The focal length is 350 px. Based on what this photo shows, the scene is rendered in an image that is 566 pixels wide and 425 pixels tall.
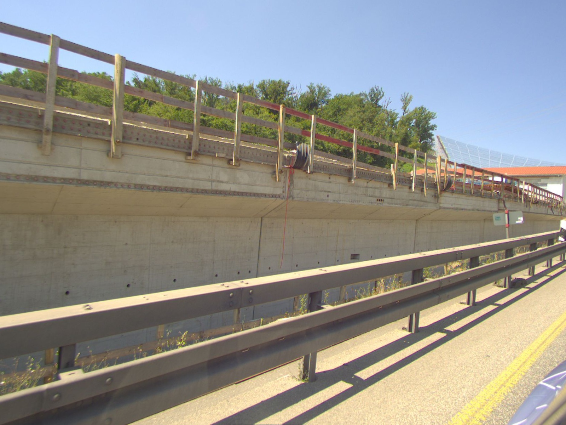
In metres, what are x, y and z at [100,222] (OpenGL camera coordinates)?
(-3.85, -0.20, -7.25)

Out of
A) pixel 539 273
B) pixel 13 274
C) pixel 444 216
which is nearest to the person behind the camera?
pixel 13 274

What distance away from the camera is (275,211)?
10.3 meters

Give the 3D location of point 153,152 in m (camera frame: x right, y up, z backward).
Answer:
(-2.59, 1.15, -6.92)

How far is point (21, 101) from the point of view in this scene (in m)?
5.48

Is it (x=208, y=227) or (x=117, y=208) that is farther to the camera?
(x=208, y=227)

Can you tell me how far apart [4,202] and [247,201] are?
4972 millimetres

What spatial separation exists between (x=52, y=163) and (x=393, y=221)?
13.3 m

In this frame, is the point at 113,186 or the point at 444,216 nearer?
the point at 113,186

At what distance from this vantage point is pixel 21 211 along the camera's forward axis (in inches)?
245

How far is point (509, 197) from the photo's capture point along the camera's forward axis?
2512cm

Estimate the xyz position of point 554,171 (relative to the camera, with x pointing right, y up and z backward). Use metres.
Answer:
(40.52, 5.89, -54.19)

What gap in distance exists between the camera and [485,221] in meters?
25.3

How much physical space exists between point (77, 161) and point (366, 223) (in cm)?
1084

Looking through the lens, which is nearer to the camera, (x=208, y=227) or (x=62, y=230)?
(x=62, y=230)

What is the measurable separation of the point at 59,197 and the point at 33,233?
3.17 feet

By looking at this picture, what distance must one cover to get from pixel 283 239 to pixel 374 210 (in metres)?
4.30

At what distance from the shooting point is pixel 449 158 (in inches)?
669

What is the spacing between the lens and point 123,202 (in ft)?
23.1

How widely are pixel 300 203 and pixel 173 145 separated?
429 centimetres

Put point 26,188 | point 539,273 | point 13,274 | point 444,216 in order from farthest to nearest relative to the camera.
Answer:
1. point 444,216
2. point 539,273
3. point 13,274
4. point 26,188

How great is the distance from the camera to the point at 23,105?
17.8 ft

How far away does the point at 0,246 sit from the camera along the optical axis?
6116 millimetres
